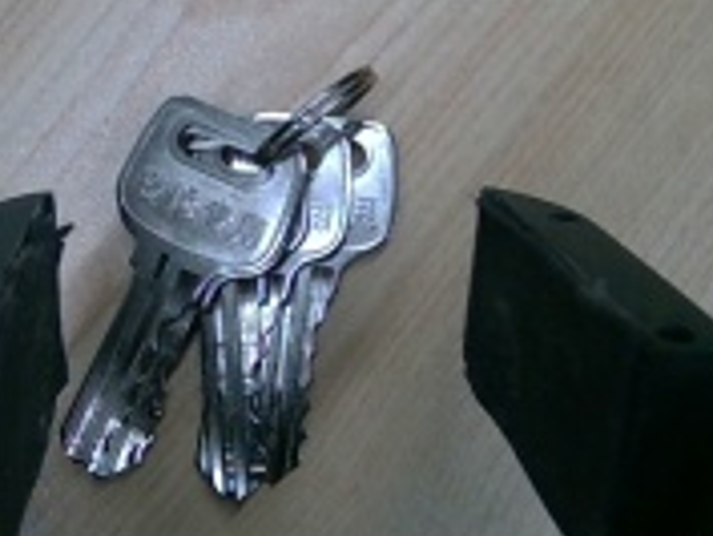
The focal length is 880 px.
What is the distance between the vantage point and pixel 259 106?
0.418ft

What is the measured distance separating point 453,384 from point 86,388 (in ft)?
0.17

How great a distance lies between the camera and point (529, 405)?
3.62 inches

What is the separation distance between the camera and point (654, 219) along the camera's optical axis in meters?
0.14

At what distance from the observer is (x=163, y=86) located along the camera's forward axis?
0.12 meters

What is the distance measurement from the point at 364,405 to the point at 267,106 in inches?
1.77

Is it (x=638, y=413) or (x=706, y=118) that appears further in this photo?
(x=706, y=118)

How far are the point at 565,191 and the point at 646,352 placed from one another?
0.06m

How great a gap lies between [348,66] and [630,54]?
42 millimetres

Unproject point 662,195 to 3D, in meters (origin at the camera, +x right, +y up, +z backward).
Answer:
(0.043, 0.011, -0.137)

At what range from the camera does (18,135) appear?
0.396 ft

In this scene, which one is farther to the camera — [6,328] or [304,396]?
[304,396]

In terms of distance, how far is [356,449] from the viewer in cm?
12.7

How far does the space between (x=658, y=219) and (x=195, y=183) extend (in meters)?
0.07

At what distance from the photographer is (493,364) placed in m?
0.10

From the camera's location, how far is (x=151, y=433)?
0.12m

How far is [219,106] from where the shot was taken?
126 millimetres

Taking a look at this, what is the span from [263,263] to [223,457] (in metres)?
0.03

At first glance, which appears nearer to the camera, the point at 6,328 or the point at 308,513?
the point at 6,328

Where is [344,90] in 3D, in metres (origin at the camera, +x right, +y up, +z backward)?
(-0.002, 0.026, -0.129)

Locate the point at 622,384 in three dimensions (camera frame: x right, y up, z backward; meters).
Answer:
(0.021, -0.009, -0.078)
